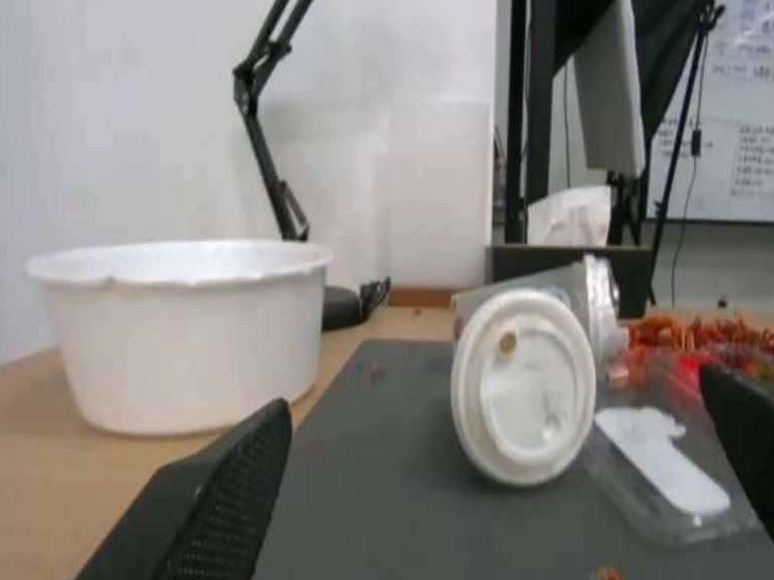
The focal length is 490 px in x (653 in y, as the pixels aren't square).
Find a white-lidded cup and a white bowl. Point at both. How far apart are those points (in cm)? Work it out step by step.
White-lidded cup: at (523, 387), depth ≈ 28.8 cm
White bowl: at (183, 330), depth ≈ 33.5 cm
Offset across the image ≈ 22.6 cm
Depth offset = 33.5 - 28.8 = 4.7 cm
Total distance = √(offset across the image² + depth offset²) = √(22.6² + 4.7²) = 23.1 cm
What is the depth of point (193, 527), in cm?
7.9
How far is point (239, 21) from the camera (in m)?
0.74
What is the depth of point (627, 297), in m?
0.70
